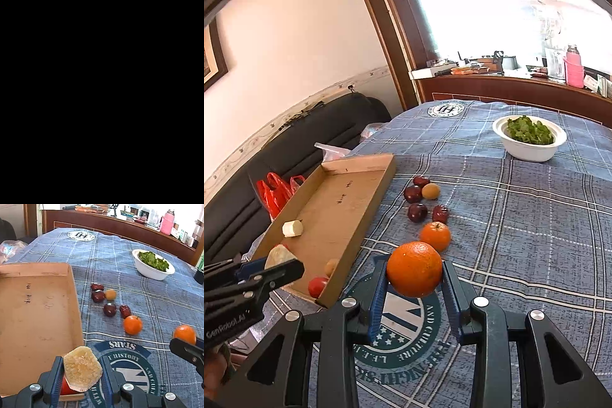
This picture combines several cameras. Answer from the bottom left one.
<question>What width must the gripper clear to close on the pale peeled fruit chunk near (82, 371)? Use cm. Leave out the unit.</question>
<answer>2.7</answer>
